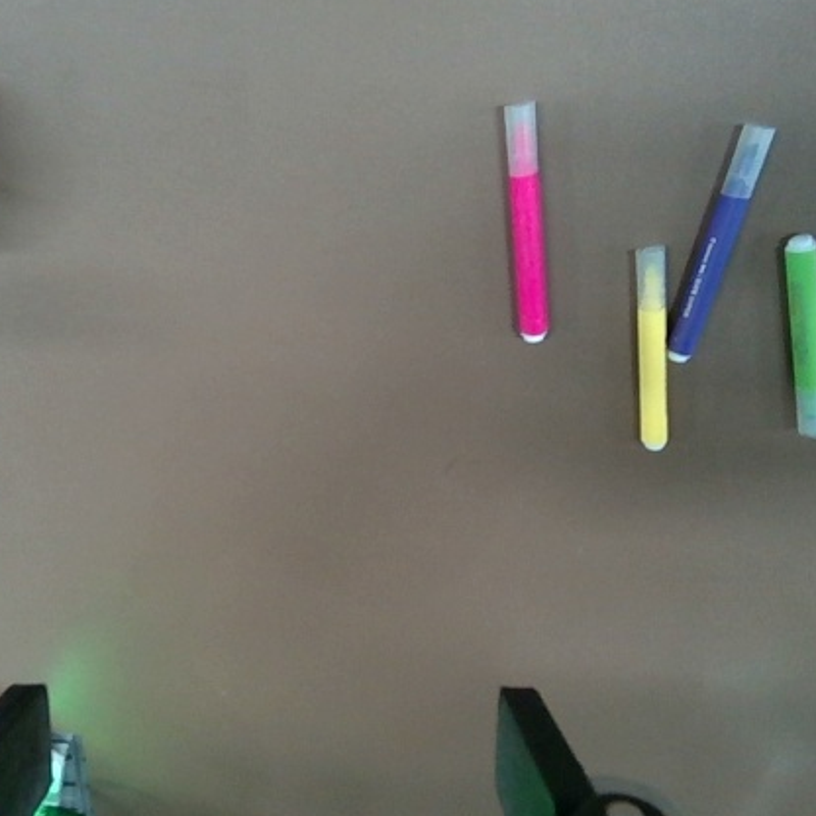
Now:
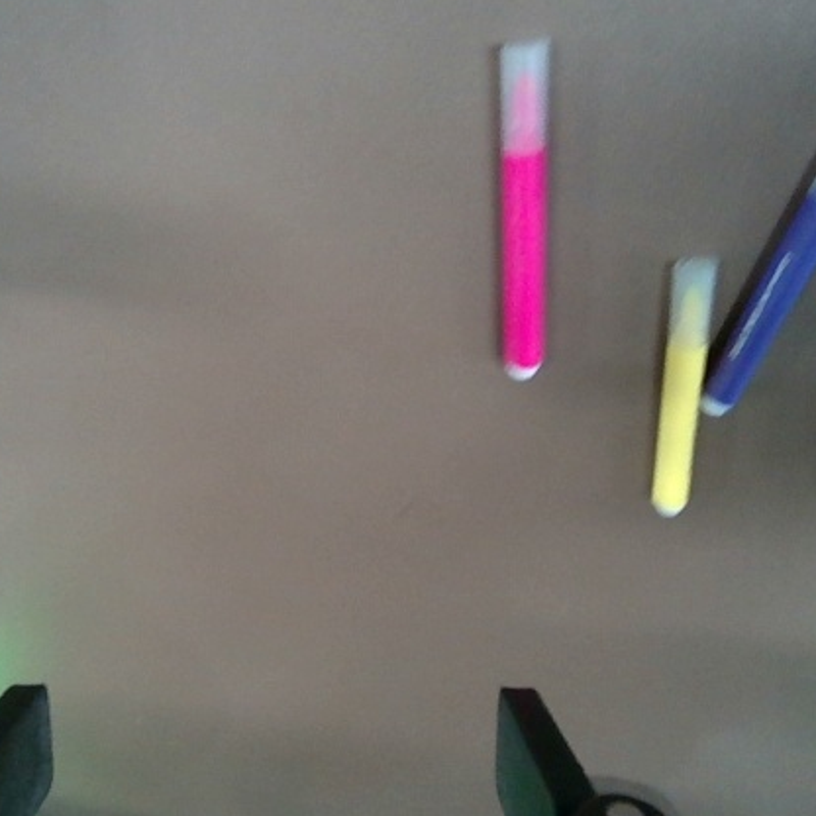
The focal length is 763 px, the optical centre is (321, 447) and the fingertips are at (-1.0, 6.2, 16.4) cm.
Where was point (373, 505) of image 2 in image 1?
[424, 462]
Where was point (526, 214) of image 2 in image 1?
[528, 219]
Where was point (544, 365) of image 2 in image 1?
[549, 333]
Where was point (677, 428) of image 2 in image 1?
[652, 376]
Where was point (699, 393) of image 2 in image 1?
[665, 346]
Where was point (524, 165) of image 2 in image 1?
[524, 184]
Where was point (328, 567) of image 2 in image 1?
[388, 524]
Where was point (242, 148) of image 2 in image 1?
[325, 187]
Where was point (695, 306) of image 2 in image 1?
[654, 278]
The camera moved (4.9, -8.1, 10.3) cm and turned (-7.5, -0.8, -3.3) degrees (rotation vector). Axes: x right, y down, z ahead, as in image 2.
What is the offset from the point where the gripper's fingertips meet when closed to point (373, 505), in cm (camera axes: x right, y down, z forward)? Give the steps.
In image 1: (424, 462)
Lens distortion: small
With the camera's turn undone = (424, 462) rotated by (7.5, 0.8, 3.3) degrees = (437, 368)
Disparity in y = 368 - 505 = -137 px
Pixels from centre = 368 - 447 = -79 px
Depth = (focal length * move down - pixels from centre * move ahead) / disparity = (763 * (-8.1) - (-79) * 10.3) / (-137) = (-6180.3 - (-813.7)) / (-137) = -5366.6 / (-137) = 39.2 cm
Right of the camera = (x - centre x) * depth / focal length = (373 - 321) * 39.2 / 763 = 2.7 cm
Down from the camera = (y - centre y) * depth / focal length = (505 - 447) * 39.2 / 763 = 3.0 cm
From the fingertips = (right, down, depth) - fingertips = (2.7, 3.0, 39.2) - (-1.0, 6.2, 16.4) = (3.7, -3.2, 22.8) cm
Between the fingers? no
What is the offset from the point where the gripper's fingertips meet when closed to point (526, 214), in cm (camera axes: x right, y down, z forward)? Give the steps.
In image 1: (528, 219)
Lens distortion: small
With the camera's turn undone = (528, 219) rotated by (7.5, 0.8, 3.3) degrees = (566, 118)
Disparity in y = 118 - 214 = -96 px
Pixels from centre = 118 - 447 = -329 px
Depth = (focal length * move down - pixels from centre * move ahead) / disparity = (763 * (-8.1) - (-329) * 10.3) / (-96) = (-6180.3 - (-3388.7)) / (-96) = -2791.6 / (-96) = 29.1 cm
Right of the camera = (x - centre x) * depth / focal length = (526 - 321) * 29.1 / 763 = 7.8 cm
Down from the camera = (y - centre y) * depth / focal length = (214 - 447) * 29.1 / 763 = -8.9 cm
From the fingertips = (right, down, depth) - fingertips = (7.8, -8.9, 29.1) - (-1.0, 6.2, 16.4) = (8.8, -15.1, 12.7) cm
Between the fingers? no
